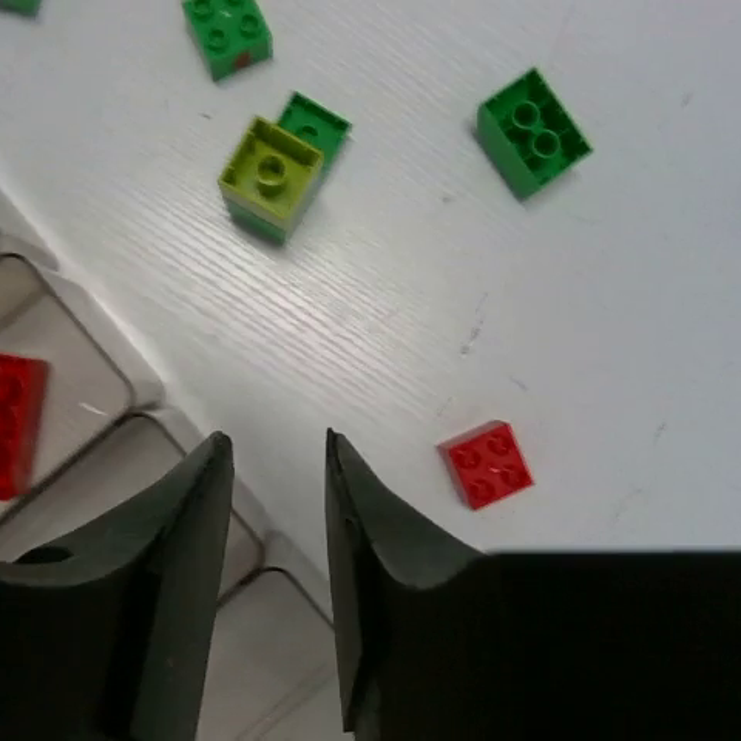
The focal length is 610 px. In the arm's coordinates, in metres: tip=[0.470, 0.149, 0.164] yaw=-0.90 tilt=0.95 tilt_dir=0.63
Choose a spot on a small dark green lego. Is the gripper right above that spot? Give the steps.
Small dark green lego: pixel (527, 131)
Spot straight below the gripper: (271, 431)
Offset right in the picture ≈ 0.115 m
Offset up in the picture ≈ 0.139 m
Picture right, in the arm's axes = (cos(yaw), sin(yaw)) = (cos(-0.90), sin(-0.90)) = (0.622, -0.783)
Picture up, in the arm's axes = (-sin(yaw), cos(yaw)) = (0.783, 0.622)
Move = offset right × picture right + offset up × picture up = 0.115 × (0.622, -0.783) + 0.139 × (0.783, 0.622) = (0.180, -0.004) m
Goal = tip + move = (0.470, 0.149) + (0.180, -0.004) = (0.650, 0.145) m
Length of the move = √(0.180² + (-0.004)²) = 0.180 m
Lined up (within 0.02 m)? 0.180 ≥ 0.02, so no
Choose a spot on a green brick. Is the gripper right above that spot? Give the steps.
Green brick: pixel (232, 34)
Spot straight below the gripper: (271, 431)
Offset right in the picture ≈ -0.021 m
Offset up in the picture ≈ 0.183 m
Picture right, in the arm's axes = (cos(yaw), sin(yaw)) = (cos(-0.90), sin(-0.90)) = (0.622, -0.783)
Picture up, in the arm's axes = (-sin(yaw), cos(yaw)) = (0.783, 0.622)
Move = offset right × picture right + offset up × picture up = -0.021 × (0.622, -0.783) + 0.183 × (0.783, 0.622) = (0.130, 0.130) m
Goal = tip + move = (0.470, 0.149) + (0.130, 0.130) = (0.600, 0.279) m
Length of the move = √(0.130² + 0.130²) = 0.184 m
Lined up (within 0.02 m)? 0.184 ≥ 0.02, so no
